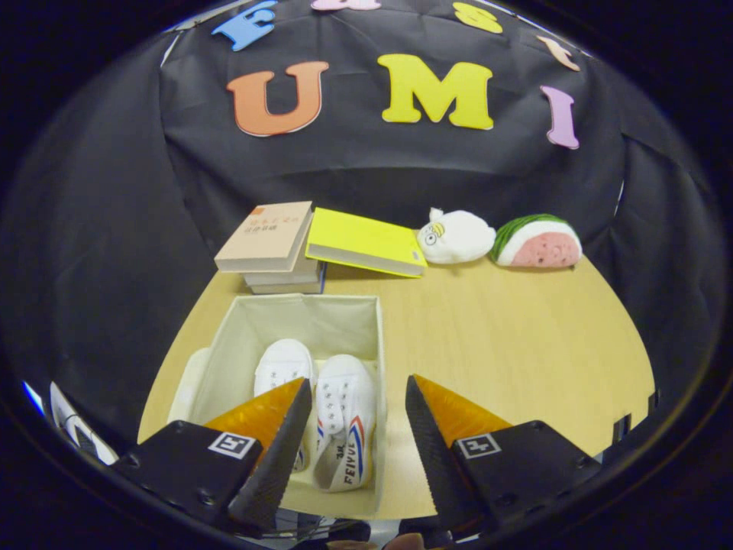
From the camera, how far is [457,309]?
1.520ft

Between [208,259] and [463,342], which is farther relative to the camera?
[208,259]

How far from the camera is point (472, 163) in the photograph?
2.112 ft

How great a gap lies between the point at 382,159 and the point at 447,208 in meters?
0.274

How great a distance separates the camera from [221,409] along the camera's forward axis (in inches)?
7.86

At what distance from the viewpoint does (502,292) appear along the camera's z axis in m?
0.494

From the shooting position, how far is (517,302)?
46.1cm

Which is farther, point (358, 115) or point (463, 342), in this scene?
point (358, 115)

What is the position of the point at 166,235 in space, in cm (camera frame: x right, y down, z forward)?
(-69.9, -16.5, 63.5)

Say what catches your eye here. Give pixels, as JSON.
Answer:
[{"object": "open cream fabric storage box", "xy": [371, 321]}]

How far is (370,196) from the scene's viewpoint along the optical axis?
733mm

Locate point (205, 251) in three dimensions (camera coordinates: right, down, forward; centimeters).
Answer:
(-64.5, -11.2, 83.5)

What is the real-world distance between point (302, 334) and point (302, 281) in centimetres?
18.4

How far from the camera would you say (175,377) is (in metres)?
0.324

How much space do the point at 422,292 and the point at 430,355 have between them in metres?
0.168

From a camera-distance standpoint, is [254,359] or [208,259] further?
[208,259]

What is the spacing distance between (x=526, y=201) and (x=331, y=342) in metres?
0.832

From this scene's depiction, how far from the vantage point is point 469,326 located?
427 millimetres
